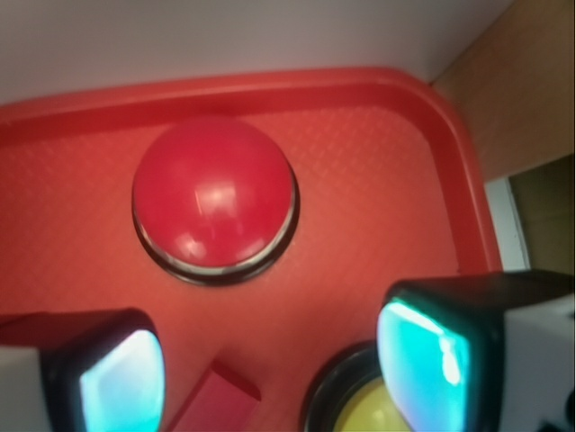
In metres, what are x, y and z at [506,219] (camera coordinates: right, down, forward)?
(0.156, -0.001, 0.190)

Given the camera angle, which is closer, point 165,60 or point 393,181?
point 165,60

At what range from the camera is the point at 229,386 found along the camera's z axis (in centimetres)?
13.6

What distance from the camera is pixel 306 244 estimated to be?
0.545ft

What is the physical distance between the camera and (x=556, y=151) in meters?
0.125

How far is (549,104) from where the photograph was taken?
0.406ft

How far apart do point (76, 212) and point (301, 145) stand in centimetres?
13.1

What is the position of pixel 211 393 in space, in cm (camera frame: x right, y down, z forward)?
(-2.9, 8.1, 13.4)

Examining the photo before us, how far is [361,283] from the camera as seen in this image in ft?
0.544

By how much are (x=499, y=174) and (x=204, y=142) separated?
0.160 meters

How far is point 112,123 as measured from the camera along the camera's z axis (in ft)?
0.530

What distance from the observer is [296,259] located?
6.46 inches

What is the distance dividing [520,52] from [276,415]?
22.1 centimetres

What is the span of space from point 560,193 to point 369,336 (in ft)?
0.473

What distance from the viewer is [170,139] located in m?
0.132

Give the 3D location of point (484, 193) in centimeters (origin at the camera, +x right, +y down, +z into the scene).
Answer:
(12.3, -1.6, 16.6)

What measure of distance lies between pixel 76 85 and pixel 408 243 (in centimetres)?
20.4

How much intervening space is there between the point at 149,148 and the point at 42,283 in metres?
0.093

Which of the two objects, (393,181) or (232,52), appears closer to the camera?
(232,52)

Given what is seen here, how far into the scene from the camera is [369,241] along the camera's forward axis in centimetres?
17.0
